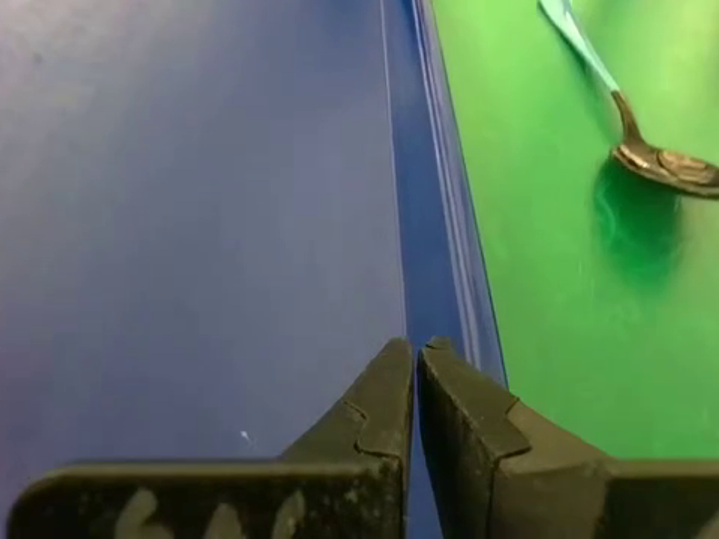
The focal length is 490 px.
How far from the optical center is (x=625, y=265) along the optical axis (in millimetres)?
178

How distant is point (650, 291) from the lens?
17.2 centimetres

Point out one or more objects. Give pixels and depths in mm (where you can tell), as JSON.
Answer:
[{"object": "tray", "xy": [143, 225], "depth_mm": 174}, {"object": "green tabletop", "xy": [665, 301], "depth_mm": 170}, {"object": "spoon", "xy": [686, 171]}]

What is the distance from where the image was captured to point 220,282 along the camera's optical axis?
0.541 ft

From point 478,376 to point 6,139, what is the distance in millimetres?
202

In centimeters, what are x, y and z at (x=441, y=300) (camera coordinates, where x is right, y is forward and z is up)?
(2.7, 16.2, -1.0)

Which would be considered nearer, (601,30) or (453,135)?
(453,135)

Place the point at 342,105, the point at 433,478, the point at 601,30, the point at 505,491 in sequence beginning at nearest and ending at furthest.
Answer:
1. the point at 505,491
2. the point at 433,478
3. the point at 342,105
4. the point at 601,30

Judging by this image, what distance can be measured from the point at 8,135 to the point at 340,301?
148mm

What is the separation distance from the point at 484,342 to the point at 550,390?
0.081ft

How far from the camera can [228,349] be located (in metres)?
0.151

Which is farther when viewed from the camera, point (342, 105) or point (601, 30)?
point (601, 30)

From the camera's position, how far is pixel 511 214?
19.0 cm

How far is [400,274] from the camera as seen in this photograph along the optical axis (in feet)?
0.559

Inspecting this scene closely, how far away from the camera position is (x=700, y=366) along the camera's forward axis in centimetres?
15.8

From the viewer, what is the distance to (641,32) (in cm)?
27.0

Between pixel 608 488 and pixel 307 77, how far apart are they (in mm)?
221

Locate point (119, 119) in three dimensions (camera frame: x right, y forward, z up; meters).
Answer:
(-0.099, 0.201, 0.062)
